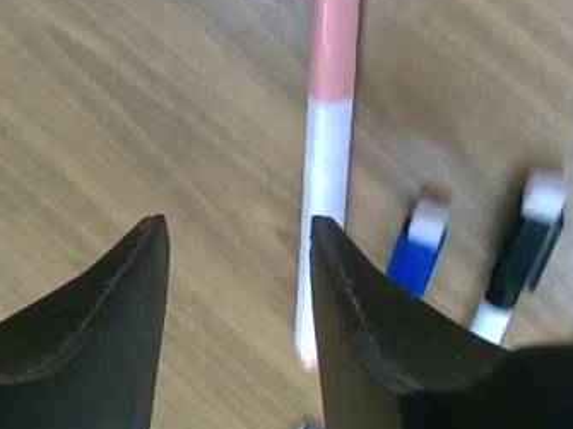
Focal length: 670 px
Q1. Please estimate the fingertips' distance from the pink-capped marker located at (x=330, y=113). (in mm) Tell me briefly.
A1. About 50 mm straight-line.

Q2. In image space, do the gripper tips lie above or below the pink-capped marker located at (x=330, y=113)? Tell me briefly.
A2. In the shot, the gripper tips are below the pink-capped marker located at (x=330, y=113).

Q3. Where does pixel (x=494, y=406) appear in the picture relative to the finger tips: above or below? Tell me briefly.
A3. Pixel (x=494, y=406) appears below the finger tips in the picture.

